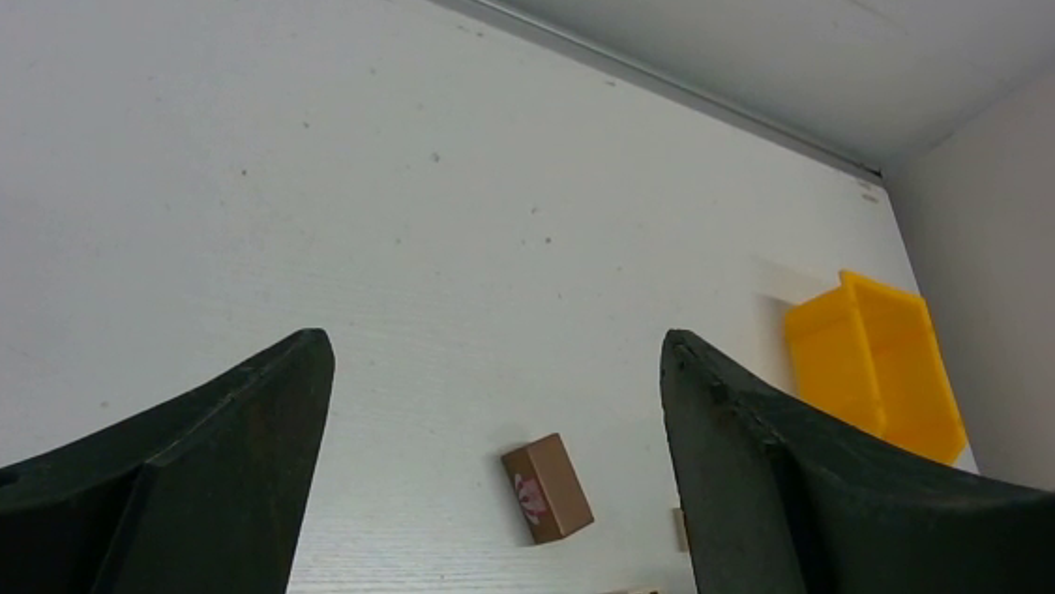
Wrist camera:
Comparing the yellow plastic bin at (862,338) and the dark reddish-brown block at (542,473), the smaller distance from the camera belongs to the dark reddish-brown block.
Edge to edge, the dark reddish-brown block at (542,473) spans 3.6 centimetres.
